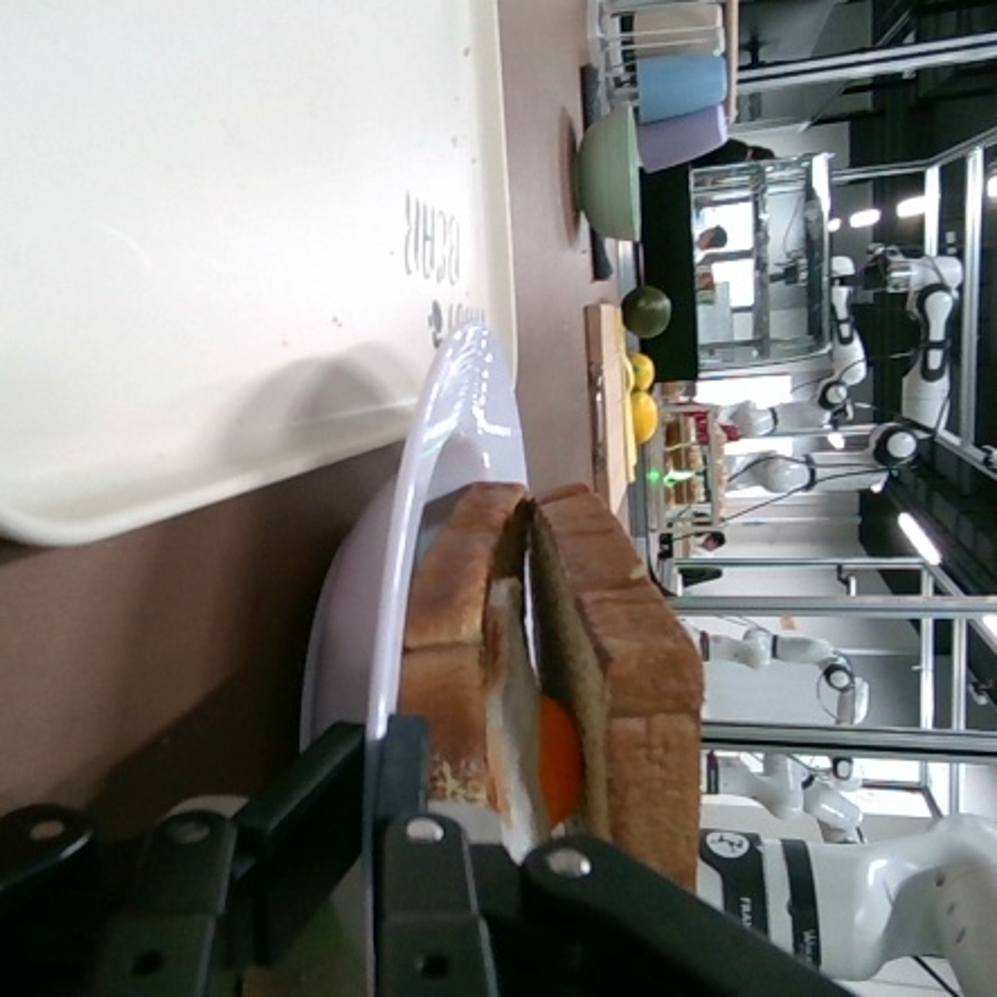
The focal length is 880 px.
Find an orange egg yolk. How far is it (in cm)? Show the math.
Location: (561, 755)
Edges: (561, 707), (561, 822)
Span in the image = 822 - 707 = 115 px
Actual span ≈ 2.5 cm
Distance from the camera = focal length × actual span / span in the image = 880 × 2.5 / 115 = 19.1 cm
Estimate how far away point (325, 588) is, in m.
0.205
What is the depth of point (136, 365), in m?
0.156
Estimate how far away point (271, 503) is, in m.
0.207
